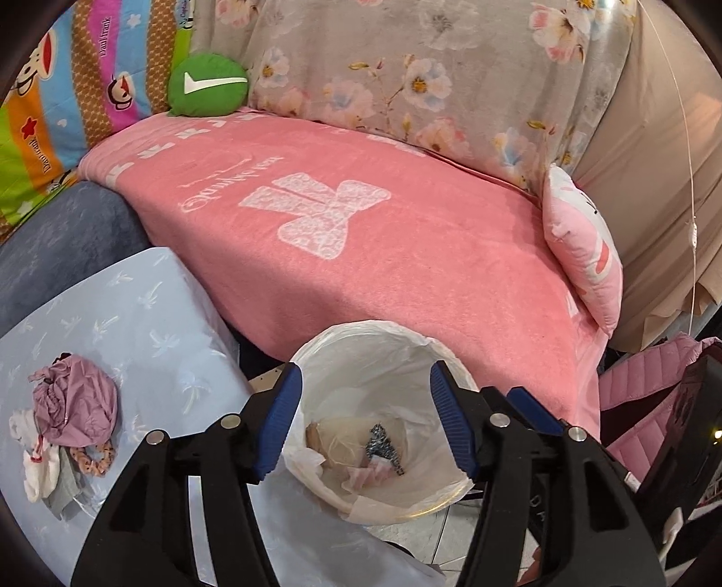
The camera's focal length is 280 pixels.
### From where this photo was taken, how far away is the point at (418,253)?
0.448 m

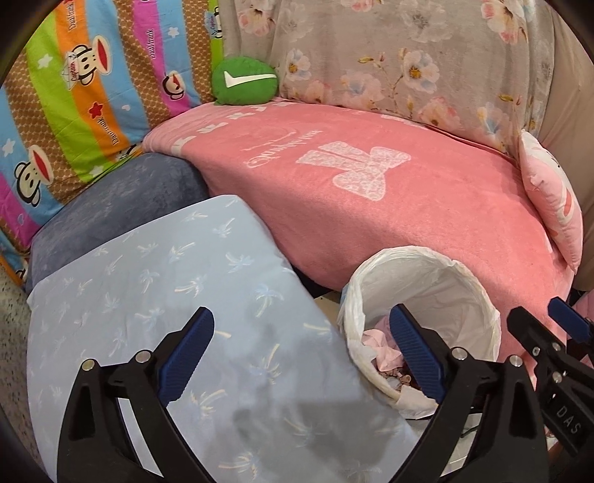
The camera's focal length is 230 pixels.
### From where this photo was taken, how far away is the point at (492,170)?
0.506 m

